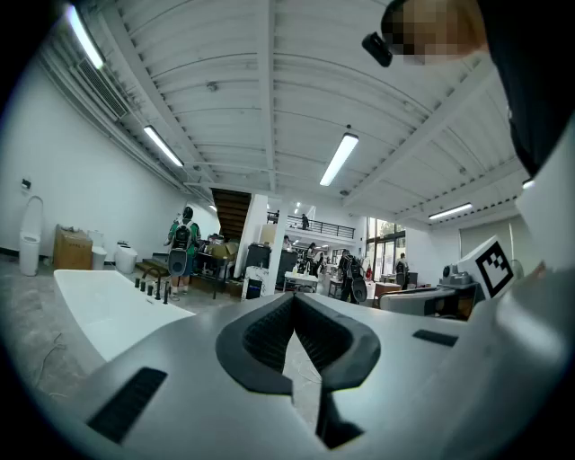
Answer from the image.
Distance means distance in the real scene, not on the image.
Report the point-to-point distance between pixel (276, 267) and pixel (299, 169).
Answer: Taking depth into account, pixel (276, 267) and pixel (299, 169) are 223cm apart.
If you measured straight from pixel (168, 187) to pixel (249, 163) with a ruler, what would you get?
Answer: The 3D distance between pixel (168, 187) and pixel (249, 163) comes to 298cm.
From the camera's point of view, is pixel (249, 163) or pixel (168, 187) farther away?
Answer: Between pixel (249, 163) and pixel (168, 187), the one that lies farther from the camera is pixel (168, 187).
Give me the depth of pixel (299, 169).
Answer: From where the picture was taken, pixel (299, 169) is about 268cm away.
